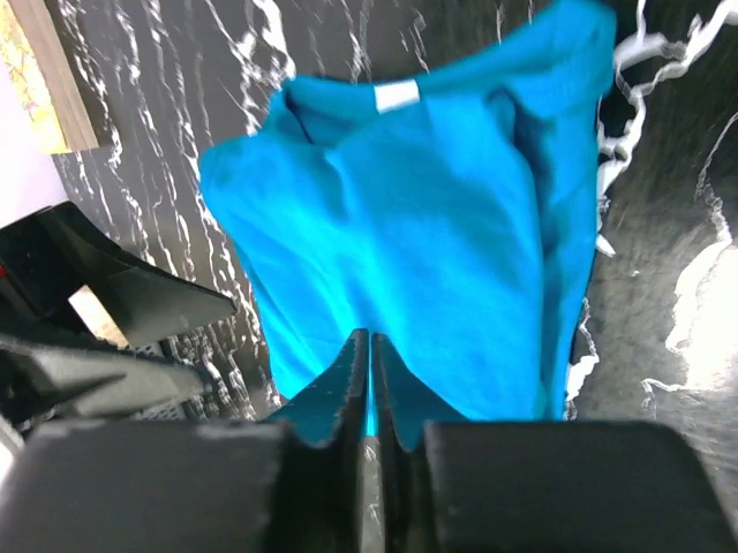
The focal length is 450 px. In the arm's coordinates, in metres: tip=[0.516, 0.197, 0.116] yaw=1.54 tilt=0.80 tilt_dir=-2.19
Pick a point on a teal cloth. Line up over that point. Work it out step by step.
Teal cloth: at (431, 224)
Spot straight below the gripper: (457, 282)
Gap right in the picture ≈ -0.014 m
Gap up in the picture ≈ 0.022 m
Picture right, in the arm's axes = (cos(yaw), sin(yaw)) = (cos(1.54), sin(1.54)) = (0.031, 1.000)
Picture up, in the arm's axes = (-sin(yaw), cos(yaw)) = (-1.000, 0.031)
Move = gap right × picture right + gap up × picture up = -0.014 × (0.031, 1.000) + 0.022 × (-1.000, 0.031) = (-0.022, -0.013) m
New position = tip + move = (0.516, 0.197) + (-0.022, -0.013) = (0.494, 0.184) m
Distance to move = √((-0.022)² + (-0.013)²) = 0.026 m
Already lined up (within 0.02 m)? 0.026 ≥ 0.02, so no
